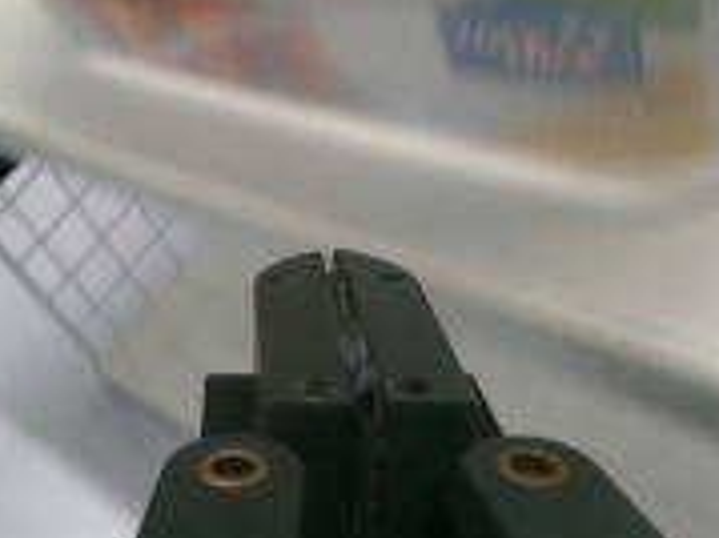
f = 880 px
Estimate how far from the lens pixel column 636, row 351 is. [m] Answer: 0.127
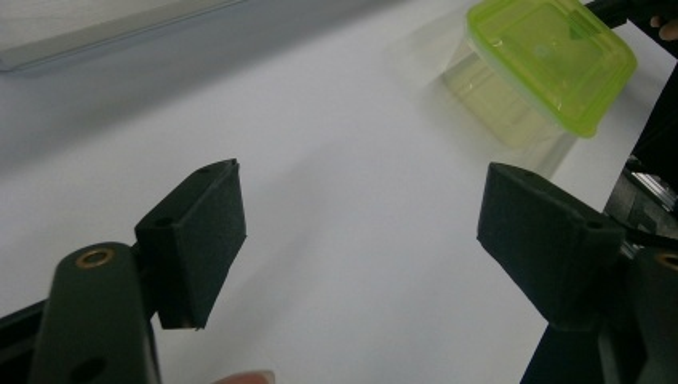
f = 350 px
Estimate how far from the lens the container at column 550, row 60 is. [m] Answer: 0.235
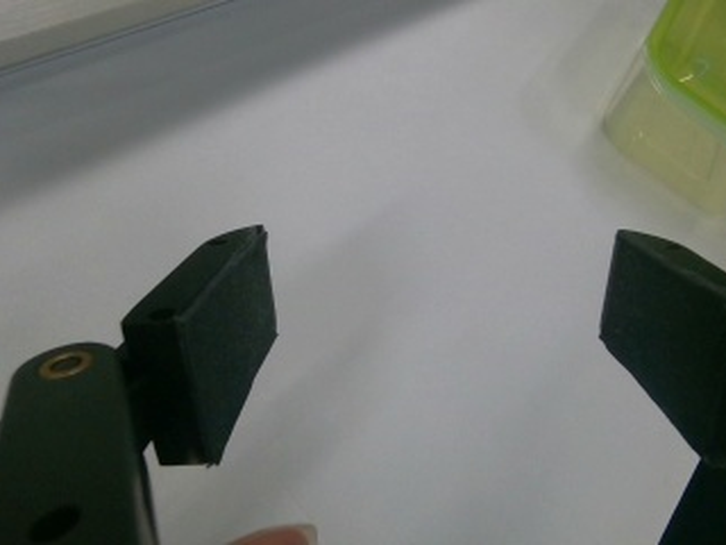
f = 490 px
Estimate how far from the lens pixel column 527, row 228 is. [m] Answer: 0.214
